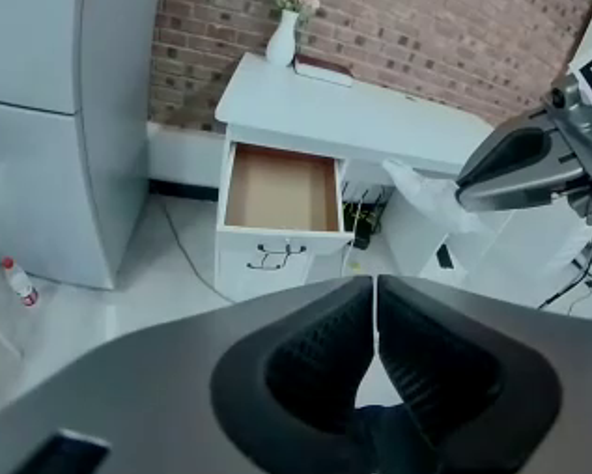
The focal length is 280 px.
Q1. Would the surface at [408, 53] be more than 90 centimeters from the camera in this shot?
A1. yes

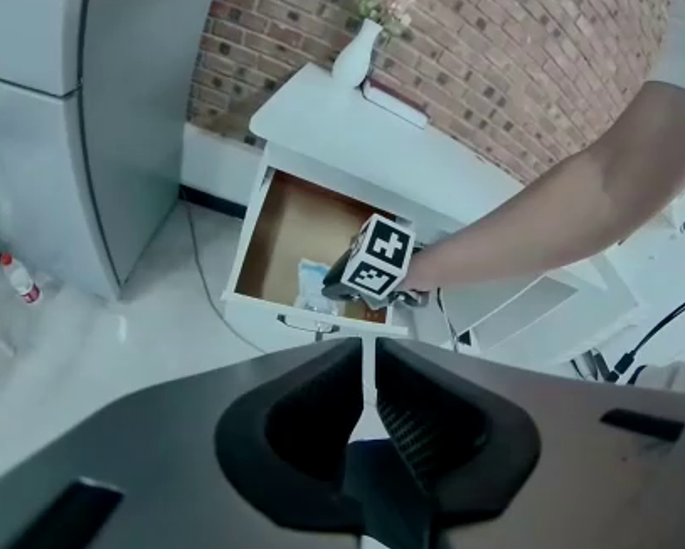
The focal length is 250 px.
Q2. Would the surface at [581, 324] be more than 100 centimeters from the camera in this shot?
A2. yes

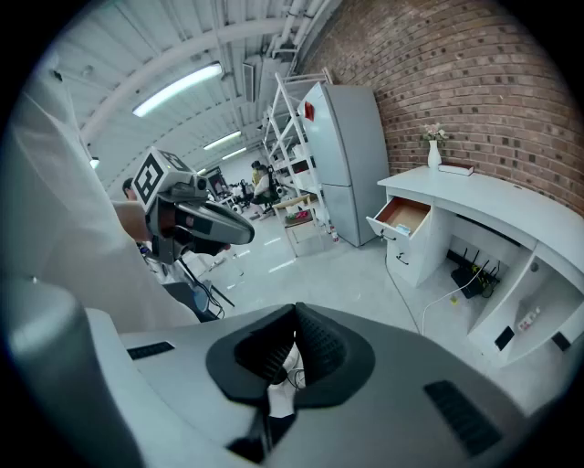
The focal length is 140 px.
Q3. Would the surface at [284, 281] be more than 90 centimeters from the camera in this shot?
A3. yes

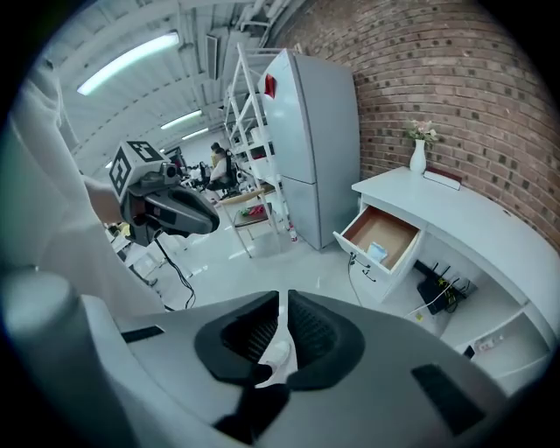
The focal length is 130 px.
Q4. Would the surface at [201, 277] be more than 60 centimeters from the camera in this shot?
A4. yes

